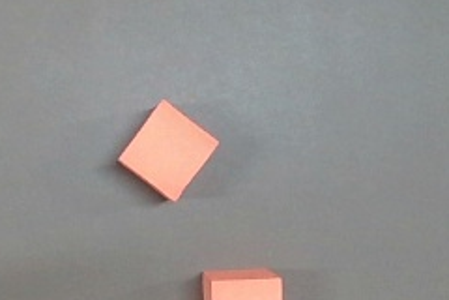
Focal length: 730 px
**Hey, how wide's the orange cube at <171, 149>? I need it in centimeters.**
Approximately 5.7 cm.

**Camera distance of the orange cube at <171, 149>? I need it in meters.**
Roughly 0.599 m from the viewpoint.

